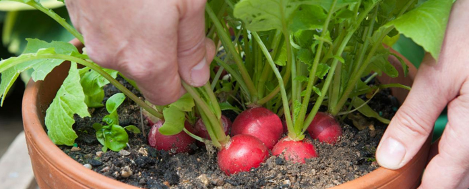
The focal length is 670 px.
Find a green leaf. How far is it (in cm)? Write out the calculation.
Pixel: (66, 109)
Edge pixels: (57, 144), (76, 64)
Size in pixels = sqrt((76 - 57)^2 + (144 - 64)^2) = 82 px
Physical size: about 4.6 cm
Depth = focal length * physical size / size in pixels = 670 * 4.6 / 82 = 37.6 cm
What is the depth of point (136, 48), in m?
0.292
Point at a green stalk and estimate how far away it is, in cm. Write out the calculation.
Pixel: (280, 84)
Edge pixels: (255, 32), (296, 137)
Size in pixels = sqrt((296 - 255)^2 + (137 - 32)^2) = 113 px
Physical size: about 6.4 cm
Depth = focal length * physical size / size in pixels = 670 * 6.4 / 113 = 37.9 cm
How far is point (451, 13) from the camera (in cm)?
33.1
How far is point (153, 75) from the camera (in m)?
0.301
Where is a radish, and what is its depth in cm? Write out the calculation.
Pixel: (259, 125)
Edge pixels: (234, 119), (282, 131)
Size in pixels = sqrt((282 - 234)^2 + (131 - 119)^2) = 49 px
Physical size: about 2.9 cm
Depth = focal length * physical size / size in pixels = 670 * 2.9 / 49 = 39.7 cm
